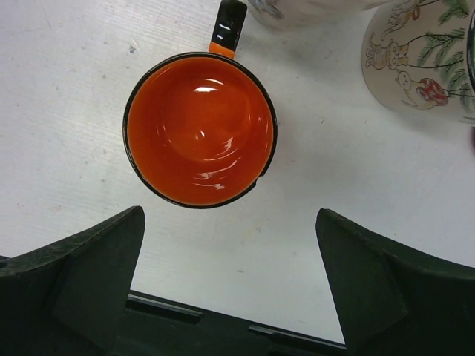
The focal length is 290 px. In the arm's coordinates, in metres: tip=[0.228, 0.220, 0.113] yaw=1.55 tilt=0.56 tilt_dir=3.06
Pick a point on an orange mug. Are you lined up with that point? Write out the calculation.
Orange mug: pixel (200, 122)
Going straight down, the gripper lands at: (228, 188)
Error right in the image ≈ -0.022 m
Error up in the image ≈ 0.034 m
Image right, in the arm's axes = (cos(yaw), sin(yaw)) = (cos(1.55), sin(1.55)) = (0.021, 1.000)
Image up, in the arm's axes = (-sin(yaw), cos(yaw)) = (-1.000, 0.021)
Move = error right · image right + error up · image up = -0.022 · (0.021, 1.000) + 0.034 · (-1.000, 0.021) = (-0.034, -0.021) m
Goal = tip + move = (0.228, 0.220) + (-0.034, -0.021) = (0.194, 0.199) m
Distance to move = √((-0.034)² + (-0.021)²) = 0.040 m
Lined up (within 0.02 m)? 0.040 ≥ 0.02, so no
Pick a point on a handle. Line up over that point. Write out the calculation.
Handle: pixel (231, 14)
Going straight down, the gripper lands at: (228, 188)
Error right in the image ≈ 0.002 m
Error up in the image ≈ 0.100 m
Image right, in the arm's axes = (cos(yaw), sin(yaw)) = (cos(1.55), sin(1.55)) = (0.021, 1.000)
Image up, in the arm's axes = (-sin(yaw), cos(yaw)) = (-1.000, 0.021)
Move = error right · image right + error up · image up = 0.002 · (0.021, 1.000) + 0.100 · (-1.000, 0.021) = (-0.100, 0.004) m
Goal = tip + move = (0.228, 0.220) + (-0.100, 0.004) = (0.128, 0.224) m
Distance to move = √((-0.100)² + 0.004²) = 0.100 m
Already lined up (within 0.02 m)? 0.100 ≥ 0.02, so no
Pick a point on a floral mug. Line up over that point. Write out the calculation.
Floral mug: pixel (418, 44)
Going straight down, the gripper lands at: (228, 188)
Error right in the image ≈ 0.109 m
Error up in the image ≈ 0.086 m
Image right, in the arm's axes = (cos(yaw), sin(yaw)) = (cos(1.55), sin(1.55)) = (0.021, 1.000)
Image up, in the arm's axes = (-sin(yaw), cos(yaw)) = (-1.000, 0.021)
Move = error right · image right + error up · image up = 0.109 · (0.021, 1.000) + 0.086 · (-1.000, 0.021) = (-0.084, 0.111) m
Goal = tip + move = (0.228, 0.220) + (-0.084, 0.111) = (0.144, 0.331) m
Distance to move = √((-0.084)² + 0.111²) = 0.139 m
Already lined up (within 0.02 m)? 0.139 ≥ 0.02, so no
